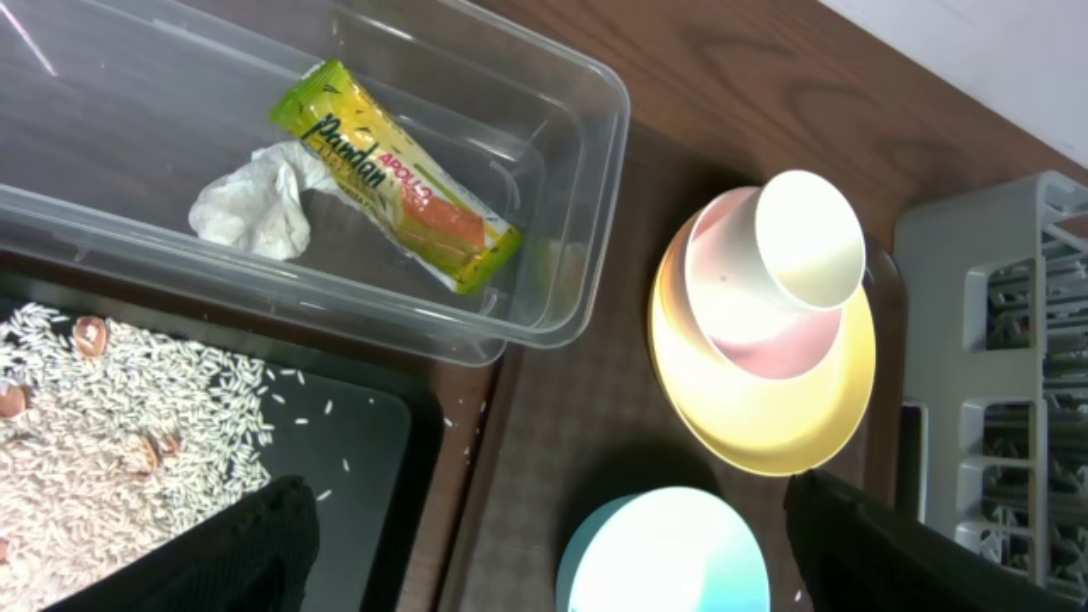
Suppose wrapping paper unrolled sideways across the frame reached the green-and-yellow wrapper first and the white cup second. Which edge, right or left, did it start at?
Answer: left
To avoid crossing, the arm entering from the image's right edge should take which object, the white cup or the green-and-yellow wrapper?
Answer: the white cup
